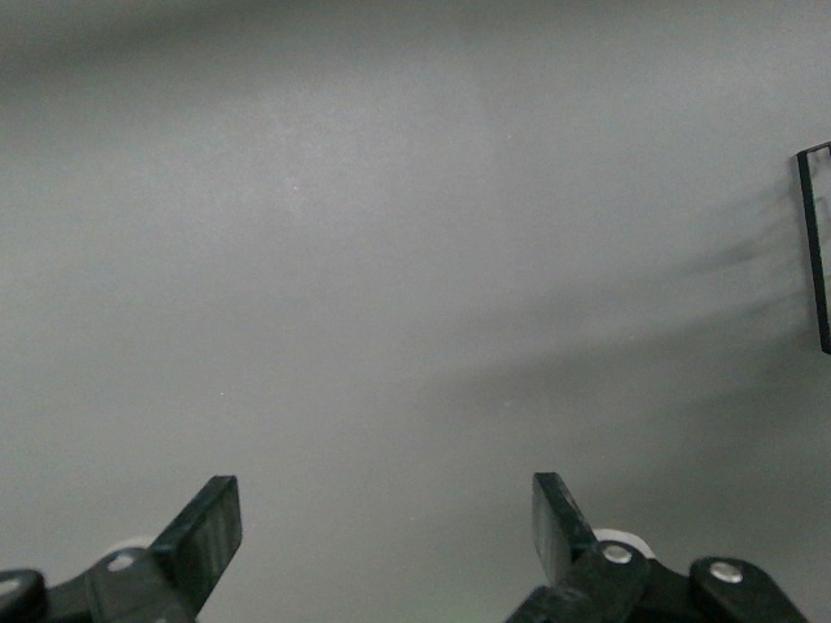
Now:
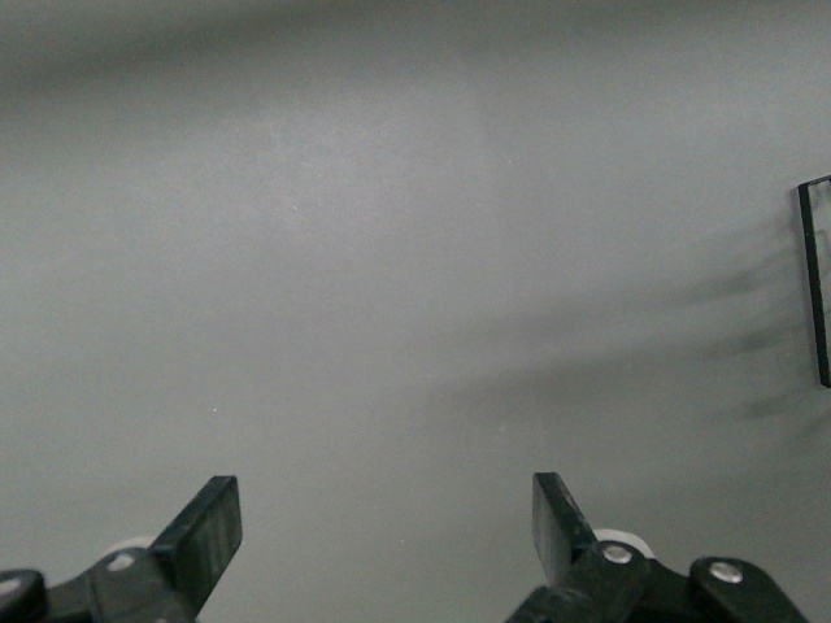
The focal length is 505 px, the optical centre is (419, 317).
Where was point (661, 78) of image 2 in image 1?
[659, 48]
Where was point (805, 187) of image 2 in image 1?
[804, 154]
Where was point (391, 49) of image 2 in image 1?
[388, 26]
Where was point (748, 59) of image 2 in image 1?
[746, 26]
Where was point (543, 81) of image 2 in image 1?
[541, 54]
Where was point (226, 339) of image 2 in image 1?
[231, 322]
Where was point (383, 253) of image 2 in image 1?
[385, 232]
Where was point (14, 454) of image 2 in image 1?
[24, 443]
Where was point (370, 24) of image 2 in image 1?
[367, 0]
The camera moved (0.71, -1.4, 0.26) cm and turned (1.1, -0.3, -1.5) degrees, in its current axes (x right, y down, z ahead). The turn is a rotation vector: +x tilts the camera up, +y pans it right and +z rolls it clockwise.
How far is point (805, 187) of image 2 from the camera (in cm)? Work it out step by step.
Match in image 1: (804, 154)
Lens distortion: small
Without the rotation = (804, 154) rotated by (-1.1, 0.3, 1.5) degrees = (810, 174)
Parallax in y = 174 − 187 = -13 px
Pixels from centre = 174 − 317 = -143 px
Depth = (focal length × move down − pixels from centre × move ahead) / parallax = (505 × (-1.4) − (-143) × 0.26) / (-13) = (-707 − (-37.18)) / (-13) = -669.82 / (-13) = 51.5 cm
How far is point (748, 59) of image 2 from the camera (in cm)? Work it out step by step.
Match in image 1: (746, 26)
Lens distortion: small
Without the rotation = (746, 26) rotated by (-1.1, 0.3, 1.5) degrees = (754, 46)
Parallax in y = 46 − 59 = -13 px
Pixels from centre = 46 − 317 = -271 px
Depth = (focal length × move down − pixels from centre × move ahead) / parallax = (505 × (-1.4) − (-271) × 0.26) / (-13) = (-707 − (-70.46)) / (-13) = -636.54 / (-13) = 49.0 cm
